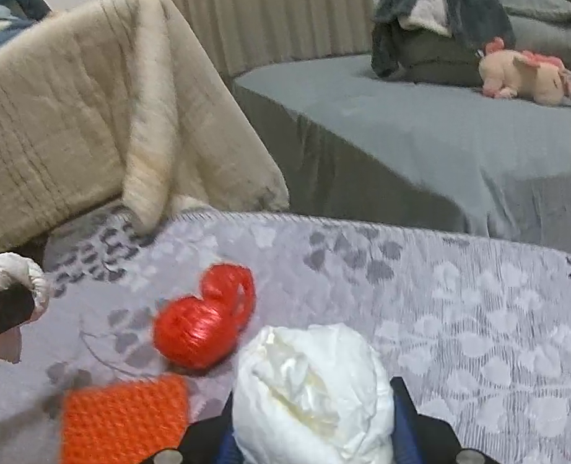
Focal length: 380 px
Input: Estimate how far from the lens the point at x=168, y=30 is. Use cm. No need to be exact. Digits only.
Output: 40
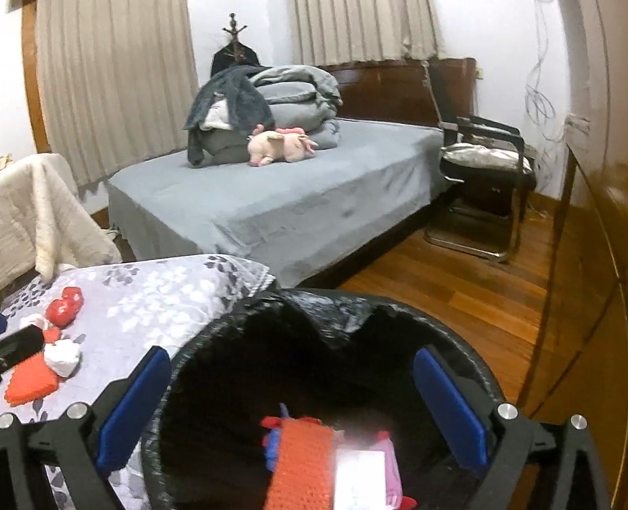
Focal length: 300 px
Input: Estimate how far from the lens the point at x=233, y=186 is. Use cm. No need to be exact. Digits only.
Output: 101
